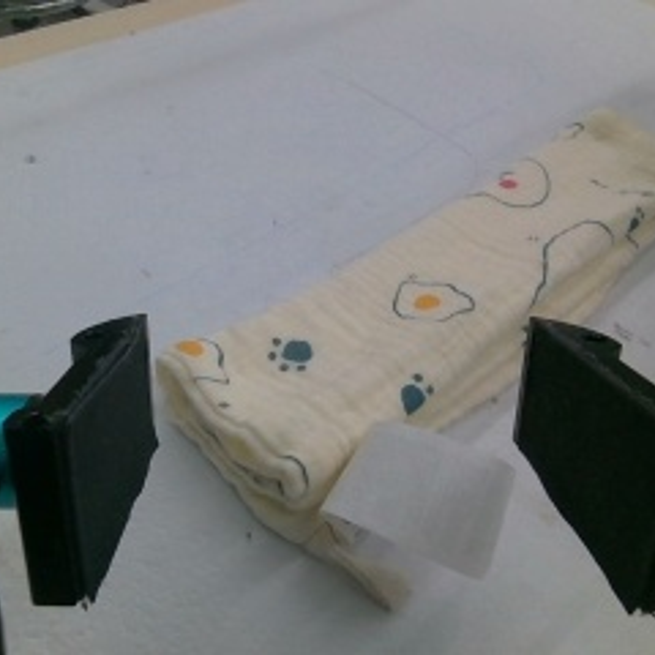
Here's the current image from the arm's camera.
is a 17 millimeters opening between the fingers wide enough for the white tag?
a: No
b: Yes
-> a
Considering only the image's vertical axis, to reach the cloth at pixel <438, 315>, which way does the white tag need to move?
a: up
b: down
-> a
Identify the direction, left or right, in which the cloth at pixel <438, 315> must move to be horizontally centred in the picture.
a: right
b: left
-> b
